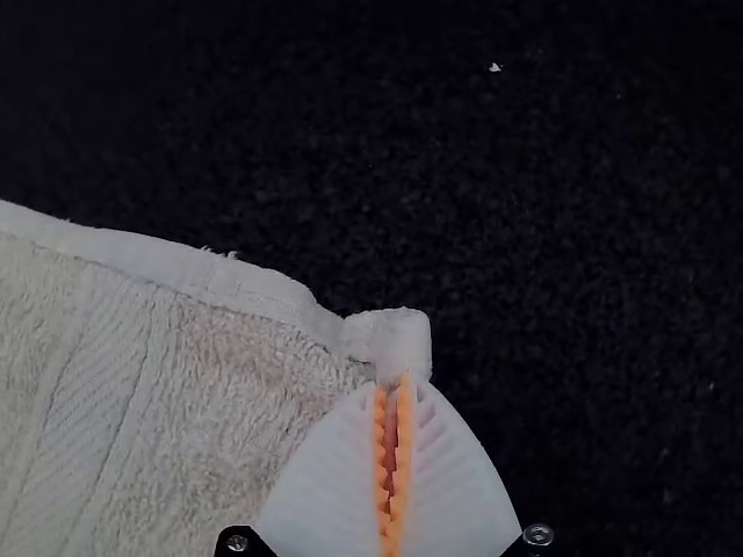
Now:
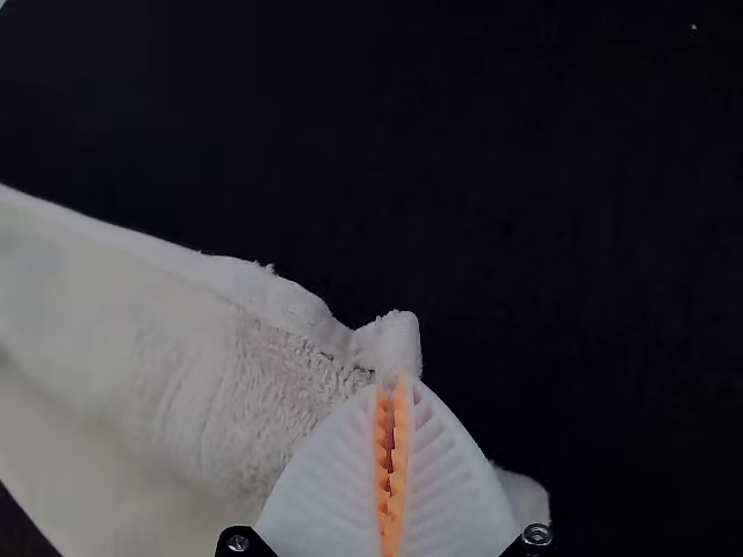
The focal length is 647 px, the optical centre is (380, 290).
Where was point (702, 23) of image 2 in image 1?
[515, 64]
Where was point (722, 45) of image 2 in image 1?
[550, 109]
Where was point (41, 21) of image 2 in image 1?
out of view
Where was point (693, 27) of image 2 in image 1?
[494, 71]
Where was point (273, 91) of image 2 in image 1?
out of view
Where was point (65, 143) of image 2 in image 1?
out of view
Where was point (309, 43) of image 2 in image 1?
out of view
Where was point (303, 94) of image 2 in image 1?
out of view
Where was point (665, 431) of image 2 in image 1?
out of view
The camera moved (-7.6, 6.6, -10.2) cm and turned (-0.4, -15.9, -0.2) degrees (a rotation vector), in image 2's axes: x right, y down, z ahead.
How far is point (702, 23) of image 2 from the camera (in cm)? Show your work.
Same point in image 1: (515, 64)
Lens distortion: too large to triangulate
Estimated depth ≈ 22.9 cm
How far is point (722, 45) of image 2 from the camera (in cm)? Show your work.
Same point in image 1: (550, 109)
Lens distortion: too large to triangulate
Estimated depth ≈ 22.2 cm
